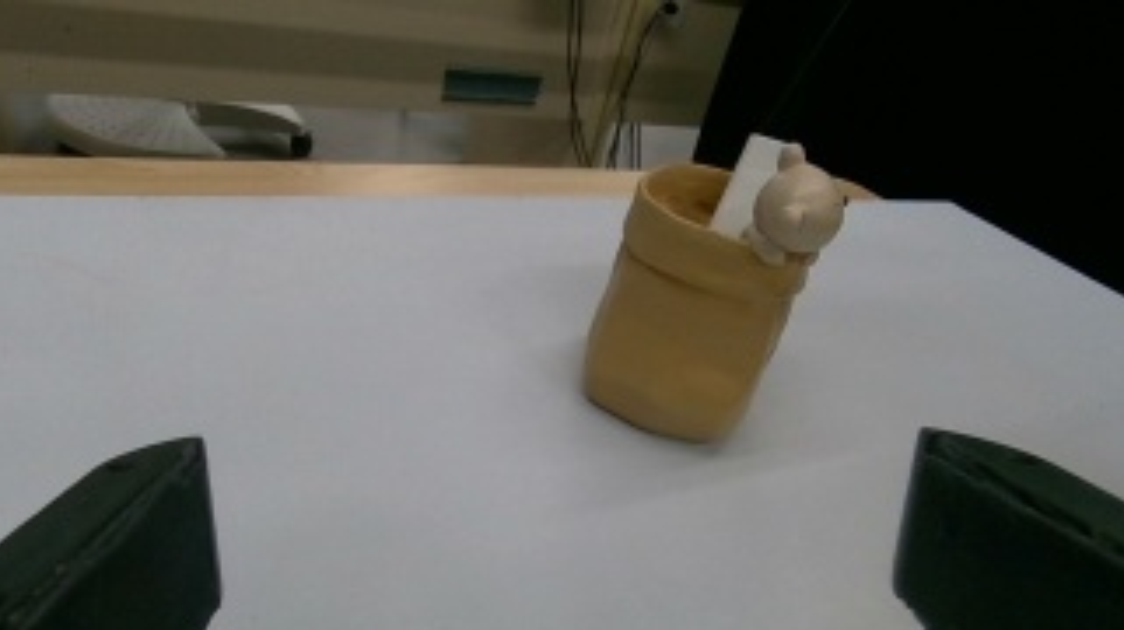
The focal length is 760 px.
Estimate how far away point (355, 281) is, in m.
0.332
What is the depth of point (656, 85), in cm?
157.7
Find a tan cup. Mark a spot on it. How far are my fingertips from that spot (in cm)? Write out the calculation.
Where the fingertips would meet: at (541, 470), depth ≈ 11.4 cm
Tan cup: at (695, 306), depth ≈ 25.4 cm
Ahead = object depth − fingertip depth = 25.4 − 11.4 = 14.0 cm
Right of the fingertips ≈ 6.3 cm
Down from the fingertips ≈ -4.6 cm
Straight-line distance = √(ahead² + right² + down²) = √(14.0² + 6.3² + (-4.6)²) = 16.0 cm
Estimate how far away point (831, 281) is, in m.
0.434
